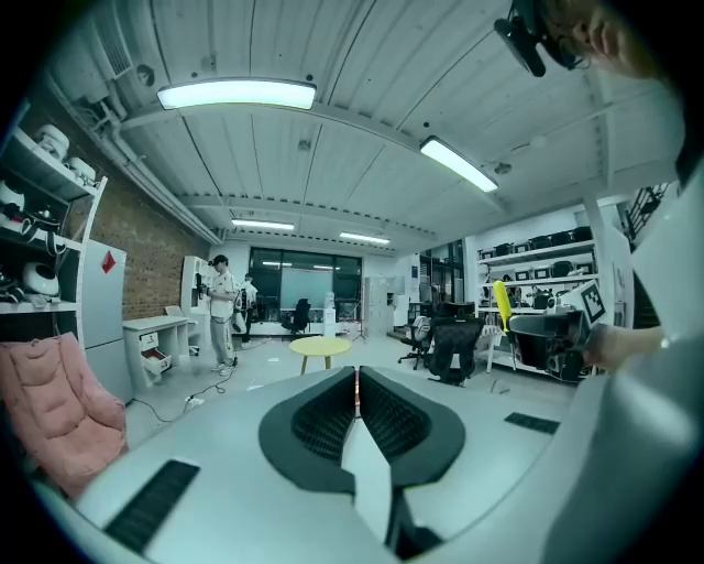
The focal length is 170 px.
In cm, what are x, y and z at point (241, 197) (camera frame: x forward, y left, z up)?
(247.6, 207.3, 158.0)

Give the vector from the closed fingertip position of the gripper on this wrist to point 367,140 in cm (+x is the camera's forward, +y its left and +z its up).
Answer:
(142.2, -12.9, 168.2)

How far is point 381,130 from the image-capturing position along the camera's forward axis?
48.90 inches

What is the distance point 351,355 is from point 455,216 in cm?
363.6

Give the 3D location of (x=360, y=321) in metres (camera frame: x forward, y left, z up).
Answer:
(5.081, -0.140, -1.130)

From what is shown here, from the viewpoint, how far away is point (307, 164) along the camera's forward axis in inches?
75.17

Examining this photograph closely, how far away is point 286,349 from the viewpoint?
3384mm

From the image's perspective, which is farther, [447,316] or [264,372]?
[264,372]

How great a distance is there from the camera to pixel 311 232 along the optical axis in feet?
14.380

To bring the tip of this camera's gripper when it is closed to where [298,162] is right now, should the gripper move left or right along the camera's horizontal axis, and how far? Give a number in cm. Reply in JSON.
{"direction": "left", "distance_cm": 76.3}

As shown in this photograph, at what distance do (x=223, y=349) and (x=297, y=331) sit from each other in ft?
7.284

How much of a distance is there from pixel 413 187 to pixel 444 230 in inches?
79.93

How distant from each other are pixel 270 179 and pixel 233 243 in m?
2.902

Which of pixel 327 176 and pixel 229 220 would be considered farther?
pixel 229 220

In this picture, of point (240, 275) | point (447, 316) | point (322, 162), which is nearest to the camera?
point (447, 316)

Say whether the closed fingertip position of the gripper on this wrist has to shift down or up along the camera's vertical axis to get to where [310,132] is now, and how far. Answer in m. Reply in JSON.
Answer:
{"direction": "up", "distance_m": 1.705}

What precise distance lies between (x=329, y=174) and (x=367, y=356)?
327.9 centimetres

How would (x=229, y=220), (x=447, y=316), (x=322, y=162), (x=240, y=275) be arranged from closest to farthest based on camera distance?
(x=447, y=316), (x=322, y=162), (x=229, y=220), (x=240, y=275)

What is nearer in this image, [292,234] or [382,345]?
[382,345]

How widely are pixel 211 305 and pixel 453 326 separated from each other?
3.055 m

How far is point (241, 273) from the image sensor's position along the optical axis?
4082mm

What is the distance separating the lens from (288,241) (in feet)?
15.234

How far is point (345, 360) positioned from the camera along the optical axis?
9.717 feet

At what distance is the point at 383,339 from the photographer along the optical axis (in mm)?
4444

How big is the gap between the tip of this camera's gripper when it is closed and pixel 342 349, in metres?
1.479

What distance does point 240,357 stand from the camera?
8.606 ft

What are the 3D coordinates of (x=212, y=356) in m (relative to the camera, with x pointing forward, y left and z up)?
(2.415, 2.677, -1.345)
